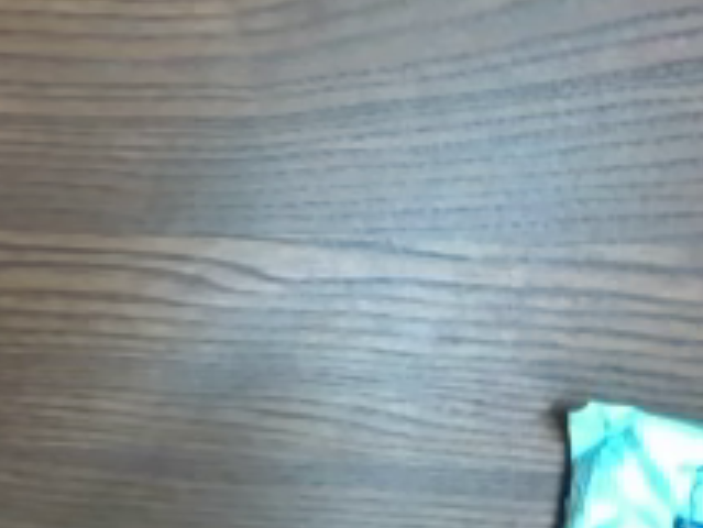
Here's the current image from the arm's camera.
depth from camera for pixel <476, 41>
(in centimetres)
Approximately 37.3 cm.
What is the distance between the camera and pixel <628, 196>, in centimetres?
37.6 cm from the camera.
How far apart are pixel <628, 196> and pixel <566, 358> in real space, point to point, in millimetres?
Around 56 mm, point to point.
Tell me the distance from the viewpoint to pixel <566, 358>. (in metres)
The depth is 0.370 m.
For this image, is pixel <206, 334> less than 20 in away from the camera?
yes
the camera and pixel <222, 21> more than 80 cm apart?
no
